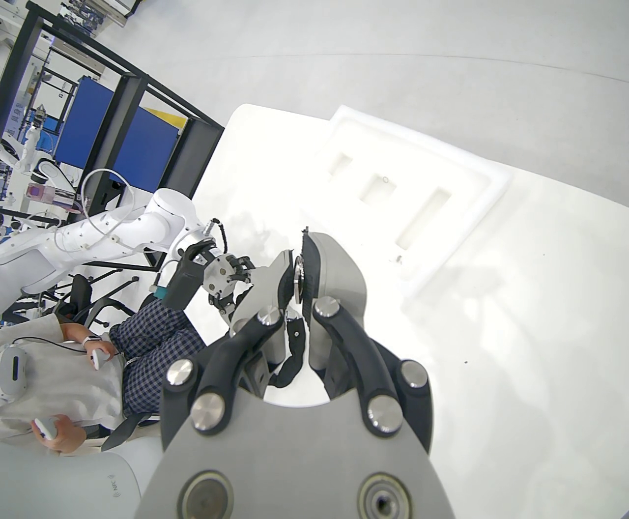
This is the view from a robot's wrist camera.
* **point x=410, y=26 distance to camera:** 1.071 m.
* **camera-to-point x=177, y=178 distance:** 1.231 m.
* **the blue panel at x=148, y=148 depth estimate:** 1.847 m.
* **point x=340, y=237 distance to camera:** 0.402 m.
* **point x=439, y=373 depth (from camera):** 0.318 m.
* **estimated 3D distance, point x=410, y=26 to the blue panel at x=148, y=148:** 1.981 m.
